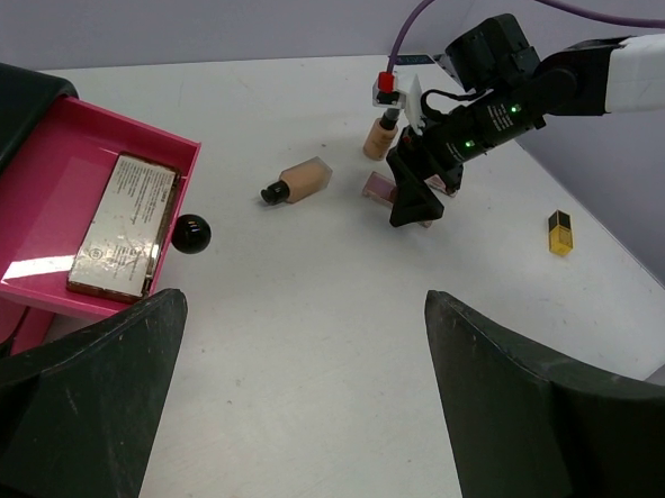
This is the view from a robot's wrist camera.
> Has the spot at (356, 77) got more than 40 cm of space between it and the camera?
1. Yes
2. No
1
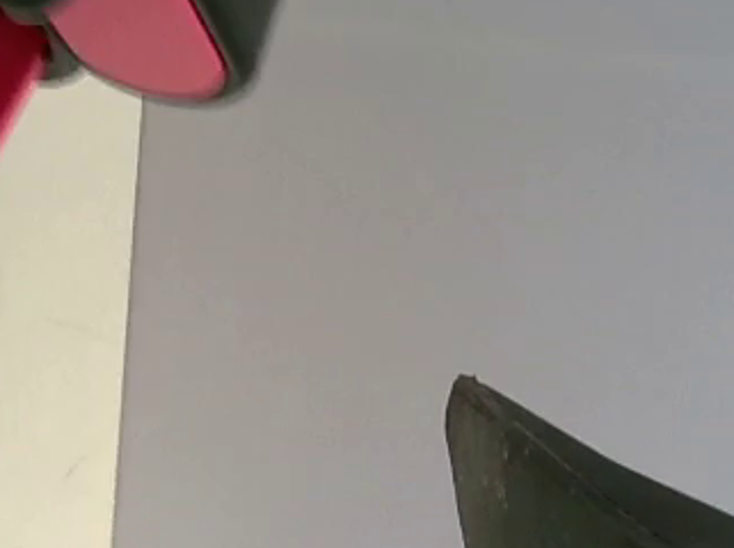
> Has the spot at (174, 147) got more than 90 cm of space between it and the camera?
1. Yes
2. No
2
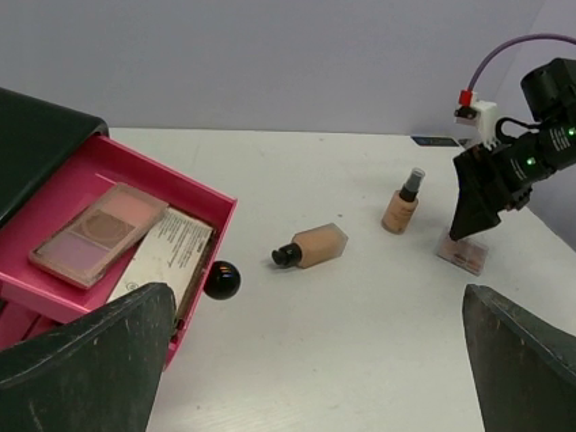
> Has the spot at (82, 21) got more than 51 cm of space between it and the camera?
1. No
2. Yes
2
